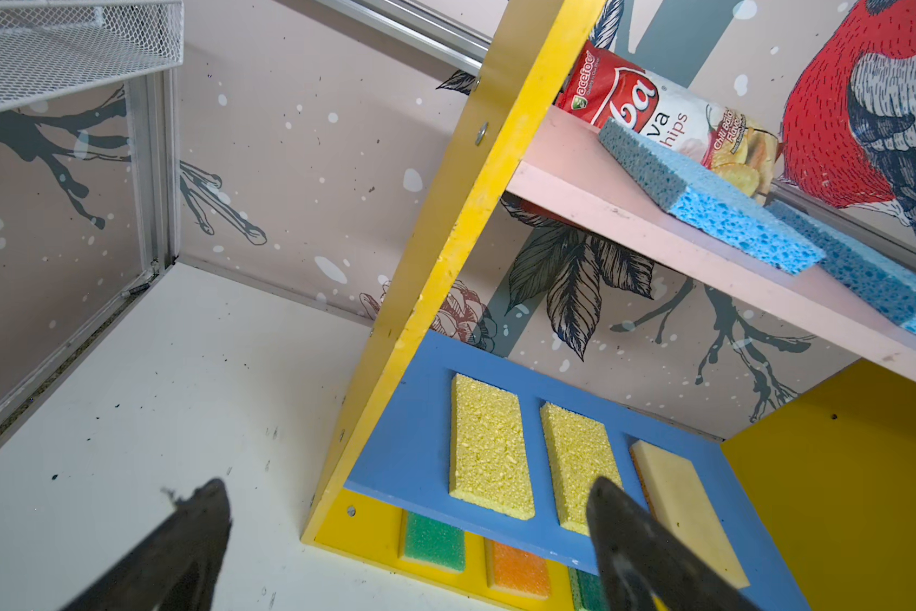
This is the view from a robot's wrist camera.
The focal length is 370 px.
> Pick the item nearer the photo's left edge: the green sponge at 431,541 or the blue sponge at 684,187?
the green sponge
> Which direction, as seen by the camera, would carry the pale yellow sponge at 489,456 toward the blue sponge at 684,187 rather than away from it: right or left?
right
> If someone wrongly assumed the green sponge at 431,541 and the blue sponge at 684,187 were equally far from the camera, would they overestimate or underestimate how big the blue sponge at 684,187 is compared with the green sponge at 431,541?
overestimate
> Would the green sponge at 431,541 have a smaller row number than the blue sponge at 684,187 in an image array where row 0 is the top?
no
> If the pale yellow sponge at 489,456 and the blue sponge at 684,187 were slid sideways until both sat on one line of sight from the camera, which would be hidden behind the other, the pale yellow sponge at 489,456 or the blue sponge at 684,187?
the pale yellow sponge
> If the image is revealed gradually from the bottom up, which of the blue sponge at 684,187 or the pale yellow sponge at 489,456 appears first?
the pale yellow sponge
